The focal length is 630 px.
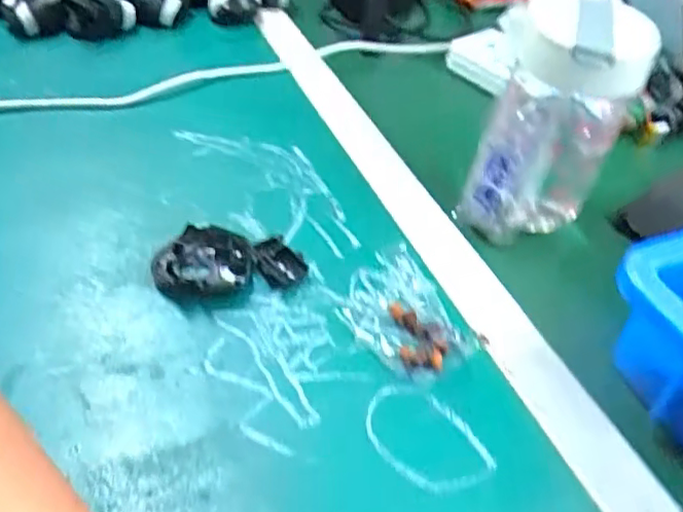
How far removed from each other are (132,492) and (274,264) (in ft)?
0.530

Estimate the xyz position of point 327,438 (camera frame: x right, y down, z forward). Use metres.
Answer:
(-0.007, 0.095, 0.331)

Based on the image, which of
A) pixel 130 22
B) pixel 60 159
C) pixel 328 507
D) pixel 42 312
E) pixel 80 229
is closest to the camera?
pixel 328 507

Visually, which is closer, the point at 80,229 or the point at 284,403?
the point at 284,403

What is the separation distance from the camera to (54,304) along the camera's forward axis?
38.3 centimetres

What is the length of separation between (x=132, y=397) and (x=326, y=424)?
105 millimetres

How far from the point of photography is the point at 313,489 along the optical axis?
0.311 m

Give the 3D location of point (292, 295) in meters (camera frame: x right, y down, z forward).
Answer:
(-0.031, 0.025, 0.399)

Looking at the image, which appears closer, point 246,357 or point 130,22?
point 246,357

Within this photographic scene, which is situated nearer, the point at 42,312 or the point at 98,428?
the point at 98,428

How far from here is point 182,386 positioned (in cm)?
34.9

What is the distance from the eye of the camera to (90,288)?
39.5cm

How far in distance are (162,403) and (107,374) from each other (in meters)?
0.037

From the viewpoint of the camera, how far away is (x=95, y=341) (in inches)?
14.22

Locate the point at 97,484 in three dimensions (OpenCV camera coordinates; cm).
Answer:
(-11.8, 11.1, 30.6)

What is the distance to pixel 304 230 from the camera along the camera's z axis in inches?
17.64

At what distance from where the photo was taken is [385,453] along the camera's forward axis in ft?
1.078

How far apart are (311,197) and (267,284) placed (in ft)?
0.302

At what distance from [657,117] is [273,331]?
42.3 centimetres

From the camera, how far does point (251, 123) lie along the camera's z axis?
535 millimetres

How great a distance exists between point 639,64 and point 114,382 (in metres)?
0.369

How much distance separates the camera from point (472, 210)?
1.549ft

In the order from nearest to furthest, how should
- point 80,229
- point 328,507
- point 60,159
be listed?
point 328,507 → point 80,229 → point 60,159
